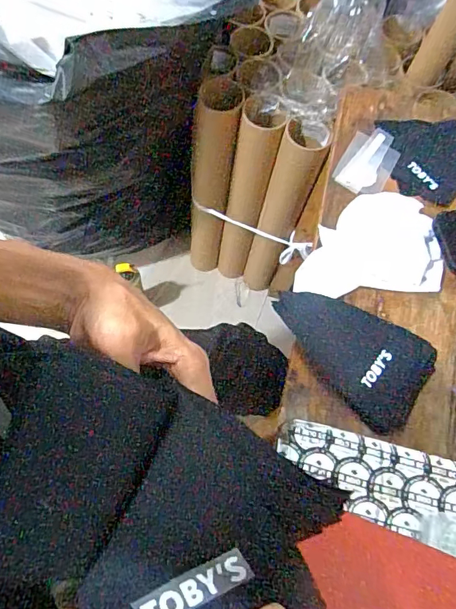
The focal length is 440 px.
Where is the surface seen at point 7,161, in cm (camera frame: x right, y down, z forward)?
(-36.5, -23.6, 70.4)

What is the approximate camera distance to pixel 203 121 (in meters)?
0.804

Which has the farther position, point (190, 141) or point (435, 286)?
point (190, 141)

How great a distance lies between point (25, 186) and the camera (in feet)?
2.576

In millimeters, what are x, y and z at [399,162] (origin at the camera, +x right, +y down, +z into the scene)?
(234, -195, 614)

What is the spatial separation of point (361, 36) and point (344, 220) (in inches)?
17.87

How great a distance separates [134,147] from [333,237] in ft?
1.209

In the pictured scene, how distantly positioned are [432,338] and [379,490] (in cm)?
20.2

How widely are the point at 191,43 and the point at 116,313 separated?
523 mm

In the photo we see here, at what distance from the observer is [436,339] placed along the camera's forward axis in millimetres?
533

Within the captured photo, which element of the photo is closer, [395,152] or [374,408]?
[374,408]

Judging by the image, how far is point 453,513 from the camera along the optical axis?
416 mm

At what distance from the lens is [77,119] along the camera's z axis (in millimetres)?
599

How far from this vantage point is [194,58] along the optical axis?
648 millimetres

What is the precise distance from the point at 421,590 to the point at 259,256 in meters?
1.036

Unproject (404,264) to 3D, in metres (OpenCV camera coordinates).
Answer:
(0.213, -0.049, 0.545)

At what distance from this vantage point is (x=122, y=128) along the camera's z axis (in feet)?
2.099

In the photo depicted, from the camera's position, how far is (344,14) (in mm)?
731

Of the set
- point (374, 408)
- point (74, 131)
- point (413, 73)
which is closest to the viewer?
point (374, 408)

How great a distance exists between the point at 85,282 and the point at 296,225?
0.746m

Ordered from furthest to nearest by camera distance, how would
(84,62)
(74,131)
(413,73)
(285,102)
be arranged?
1. (413,73)
2. (285,102)
3. (74,131)
4. (84,62)

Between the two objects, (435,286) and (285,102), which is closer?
(435,286)

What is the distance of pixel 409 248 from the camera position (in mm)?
545
